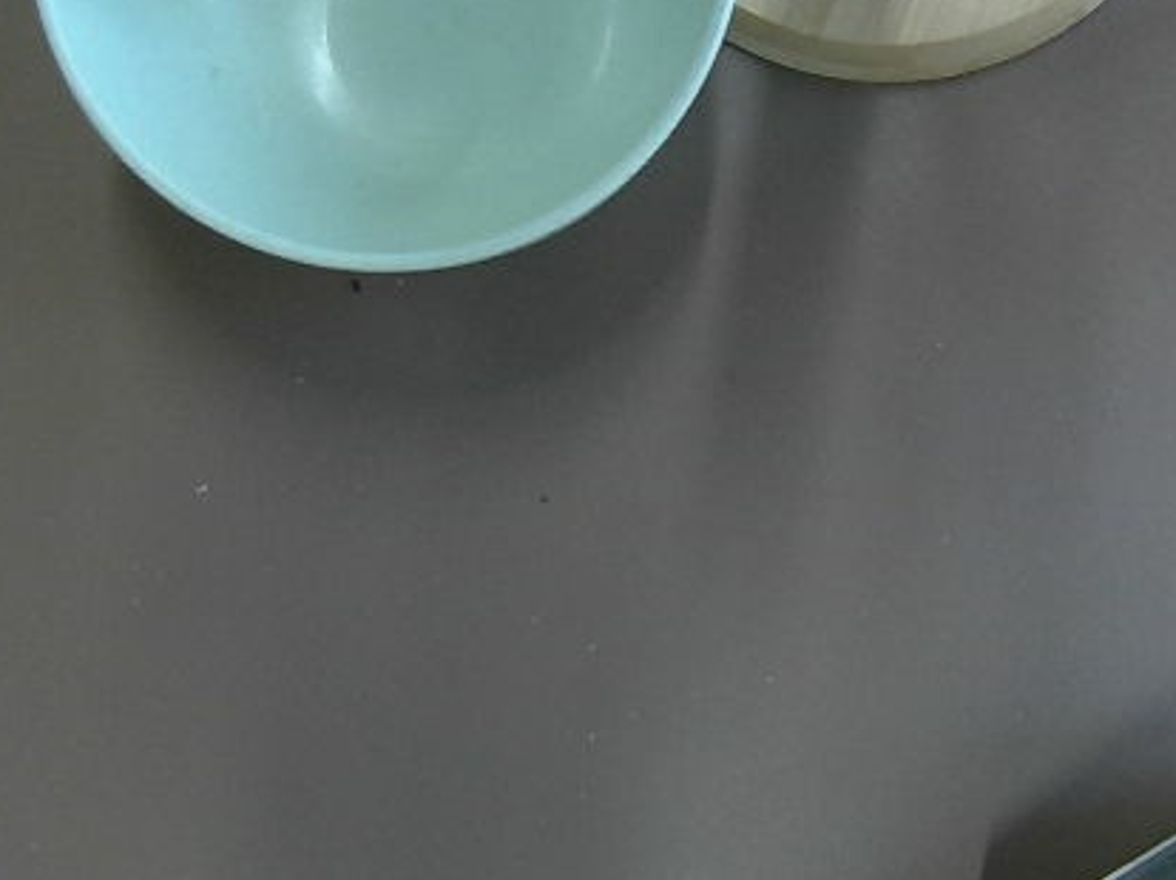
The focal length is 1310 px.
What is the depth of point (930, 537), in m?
0.305
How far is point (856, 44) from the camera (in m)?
0.297
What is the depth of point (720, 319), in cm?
30.5
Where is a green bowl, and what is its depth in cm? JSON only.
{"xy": [384, 32], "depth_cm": 29.9}
